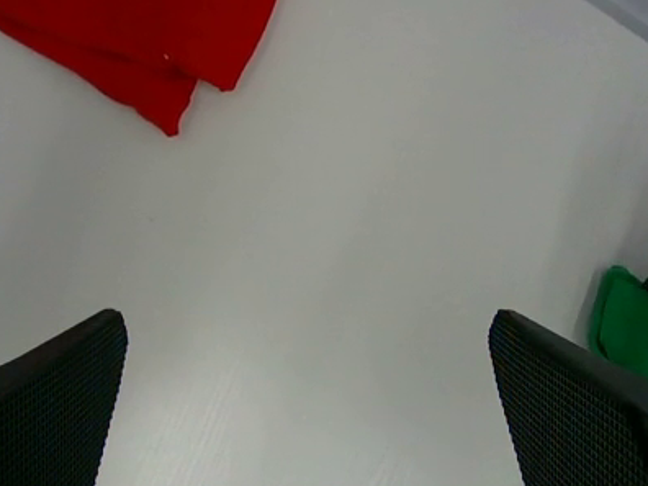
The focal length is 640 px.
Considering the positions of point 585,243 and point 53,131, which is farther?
point 585,243

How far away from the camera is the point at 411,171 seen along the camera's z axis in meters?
0.574

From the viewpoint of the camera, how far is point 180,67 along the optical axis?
0.499 m

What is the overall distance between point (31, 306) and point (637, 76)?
0.613 m

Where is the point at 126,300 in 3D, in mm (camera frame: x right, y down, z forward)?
(-152, 44, 493)

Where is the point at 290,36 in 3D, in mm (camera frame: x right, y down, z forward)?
(-29, -180, 562)

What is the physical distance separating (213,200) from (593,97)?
394 millimetres

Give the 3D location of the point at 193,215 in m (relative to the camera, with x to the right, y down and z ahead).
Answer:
(-0.104, -0.022, 0.516)

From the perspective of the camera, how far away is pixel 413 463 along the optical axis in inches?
21.05

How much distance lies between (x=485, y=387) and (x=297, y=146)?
0.266 m

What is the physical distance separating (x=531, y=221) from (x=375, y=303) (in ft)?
0.571

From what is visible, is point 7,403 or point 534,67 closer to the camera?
point 7,403

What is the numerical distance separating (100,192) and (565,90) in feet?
1.466

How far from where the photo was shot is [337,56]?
0.572 meters

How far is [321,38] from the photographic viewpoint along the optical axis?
57.0cm

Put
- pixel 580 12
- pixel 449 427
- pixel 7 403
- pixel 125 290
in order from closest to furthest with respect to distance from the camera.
pixel 7 403 → pixel 125 290 → pixel 449 427 → pixel 580 12

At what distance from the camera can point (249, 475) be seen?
0.498 metres

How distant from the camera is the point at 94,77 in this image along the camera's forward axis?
0.497 m

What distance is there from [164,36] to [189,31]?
0.76 inches

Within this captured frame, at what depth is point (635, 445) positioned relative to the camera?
86mm

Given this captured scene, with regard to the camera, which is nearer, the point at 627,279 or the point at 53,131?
the point at 53,131

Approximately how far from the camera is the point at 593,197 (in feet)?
2.048

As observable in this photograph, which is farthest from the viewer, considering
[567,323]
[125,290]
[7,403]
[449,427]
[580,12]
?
[580,12]
